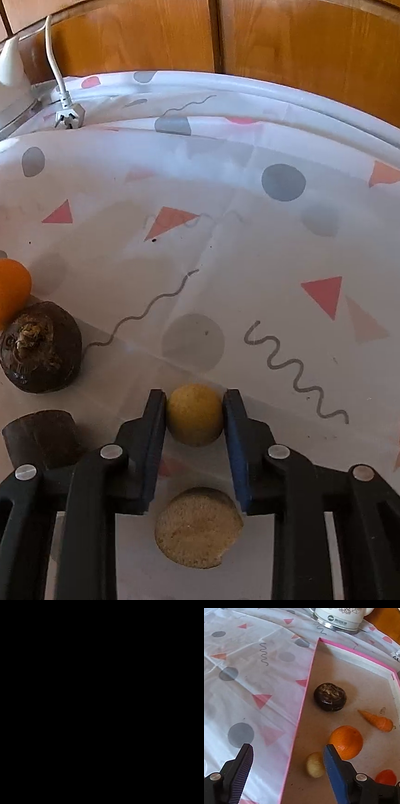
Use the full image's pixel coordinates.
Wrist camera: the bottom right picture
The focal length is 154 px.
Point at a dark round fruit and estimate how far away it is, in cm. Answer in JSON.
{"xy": [330, 697], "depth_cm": 19.3}
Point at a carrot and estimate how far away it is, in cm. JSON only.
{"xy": [378, 720], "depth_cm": 19.7}
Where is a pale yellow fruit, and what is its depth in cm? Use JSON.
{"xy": [315, 764], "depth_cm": 13.7}
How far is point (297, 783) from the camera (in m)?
0.145
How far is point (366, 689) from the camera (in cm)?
25.2
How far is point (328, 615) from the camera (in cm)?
36.8
